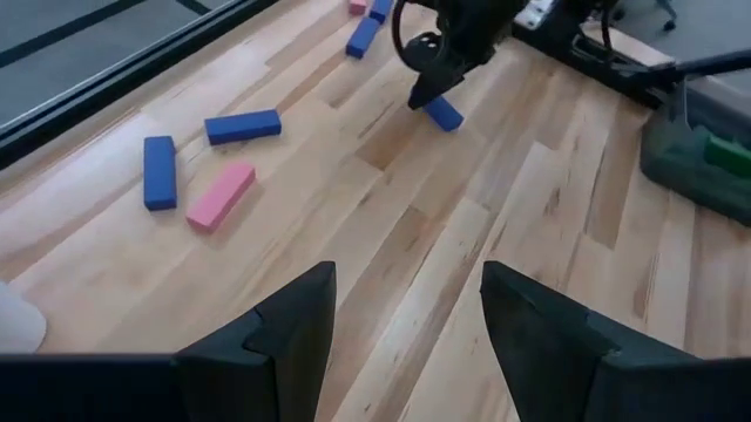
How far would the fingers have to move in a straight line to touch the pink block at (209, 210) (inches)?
Around 11.1 in.

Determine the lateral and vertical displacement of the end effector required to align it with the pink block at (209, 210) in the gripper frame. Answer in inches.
6.4 in left, 2.3 in down.

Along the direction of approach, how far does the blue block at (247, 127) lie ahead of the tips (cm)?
Around 30.6 cm.

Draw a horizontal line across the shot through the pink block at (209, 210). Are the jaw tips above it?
No.

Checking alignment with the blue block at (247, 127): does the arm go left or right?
Left.

